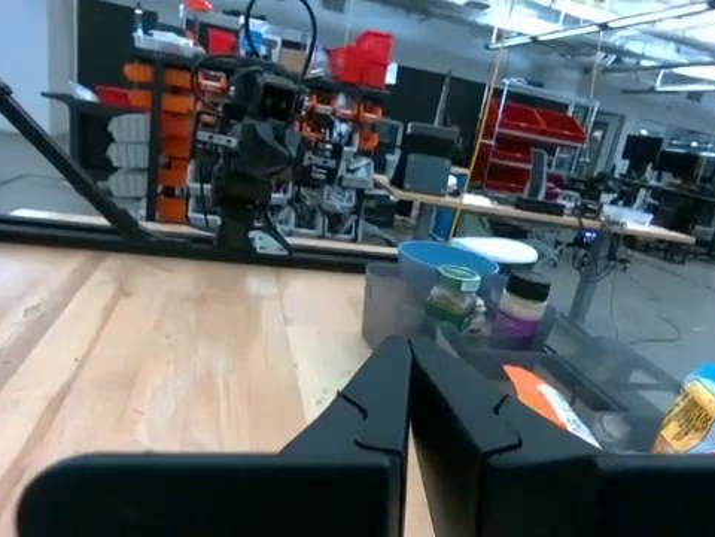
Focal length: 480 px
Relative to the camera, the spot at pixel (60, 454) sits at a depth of 0.286 metres.
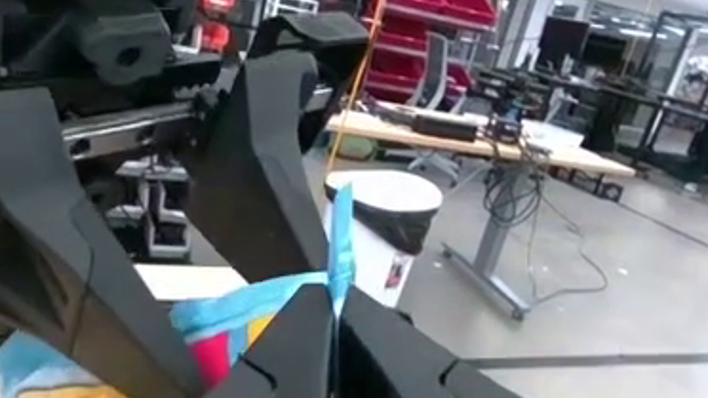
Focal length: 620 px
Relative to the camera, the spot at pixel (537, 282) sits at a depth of 3.451 metres.
